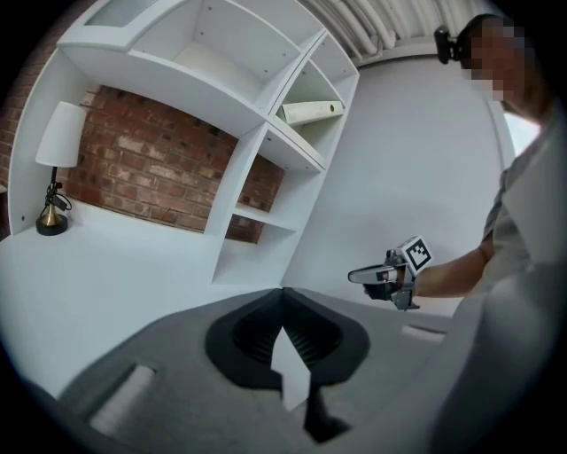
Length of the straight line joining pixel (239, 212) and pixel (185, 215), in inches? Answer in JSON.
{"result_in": 13.8}

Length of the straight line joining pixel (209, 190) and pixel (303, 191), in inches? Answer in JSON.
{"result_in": 16.0}

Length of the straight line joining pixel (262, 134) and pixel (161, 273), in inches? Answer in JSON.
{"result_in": 18.9}

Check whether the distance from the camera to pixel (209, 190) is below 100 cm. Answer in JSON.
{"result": true}

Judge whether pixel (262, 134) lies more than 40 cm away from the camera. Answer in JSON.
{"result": false}

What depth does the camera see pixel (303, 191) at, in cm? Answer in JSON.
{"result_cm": 52.2}

